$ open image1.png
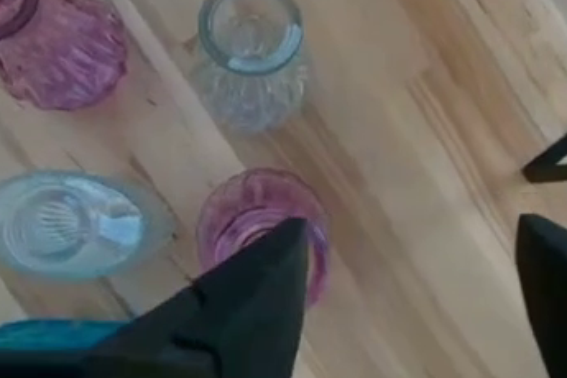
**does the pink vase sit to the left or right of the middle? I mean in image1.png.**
left

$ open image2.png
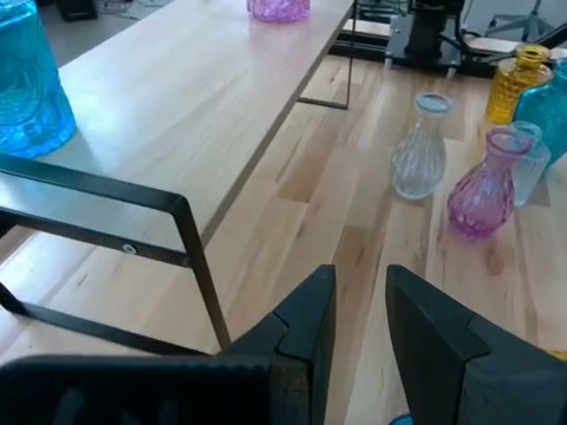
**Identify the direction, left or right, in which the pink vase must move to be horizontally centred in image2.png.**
left

